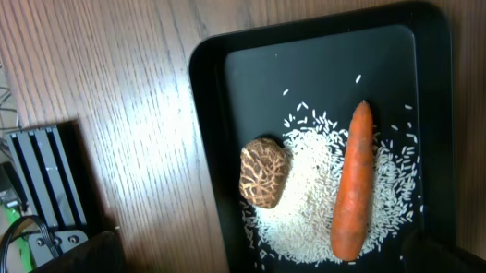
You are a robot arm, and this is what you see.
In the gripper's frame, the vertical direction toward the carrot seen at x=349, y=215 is down.
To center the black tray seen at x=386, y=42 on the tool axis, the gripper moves 10 centimetres to the right and 4 centimetres up.
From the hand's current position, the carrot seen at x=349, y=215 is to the right.
